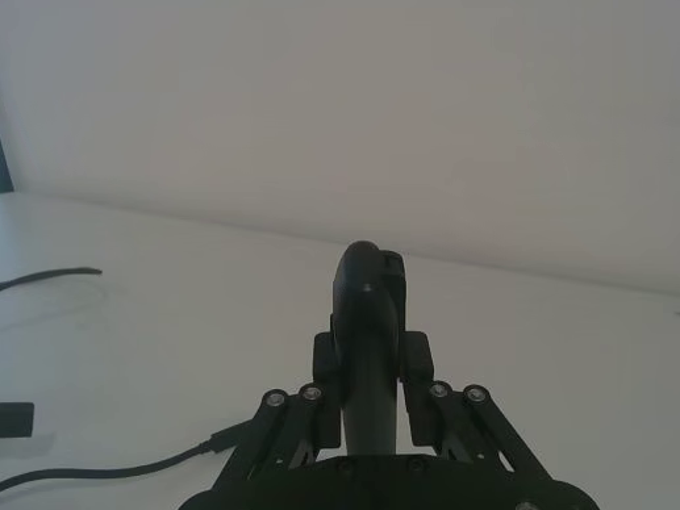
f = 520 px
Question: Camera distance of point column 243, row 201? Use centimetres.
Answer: approx. 70 centimeters

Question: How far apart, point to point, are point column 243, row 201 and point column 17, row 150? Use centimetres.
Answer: approx. 41 centimeters

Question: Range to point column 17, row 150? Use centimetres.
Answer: approx. 81 centimeters

